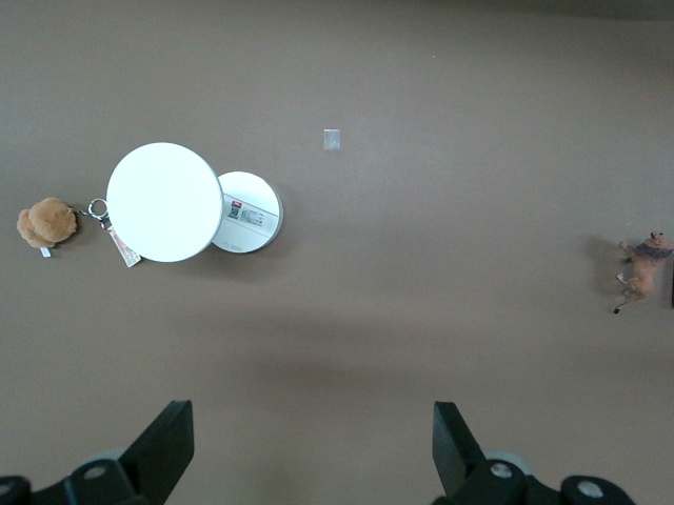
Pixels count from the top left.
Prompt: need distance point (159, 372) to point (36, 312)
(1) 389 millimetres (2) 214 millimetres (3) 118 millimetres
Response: (2)

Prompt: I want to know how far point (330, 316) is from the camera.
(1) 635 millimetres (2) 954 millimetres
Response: (1)

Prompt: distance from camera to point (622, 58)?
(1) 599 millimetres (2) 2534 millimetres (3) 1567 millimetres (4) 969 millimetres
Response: (1)

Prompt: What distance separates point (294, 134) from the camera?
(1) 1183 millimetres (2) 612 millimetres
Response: (2)

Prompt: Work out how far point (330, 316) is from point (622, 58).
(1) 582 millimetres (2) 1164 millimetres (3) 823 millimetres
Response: (1)

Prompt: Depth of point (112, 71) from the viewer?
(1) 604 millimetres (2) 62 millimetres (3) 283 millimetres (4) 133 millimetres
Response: (1)

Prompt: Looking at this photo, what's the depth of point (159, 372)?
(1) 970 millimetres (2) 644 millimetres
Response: (2)

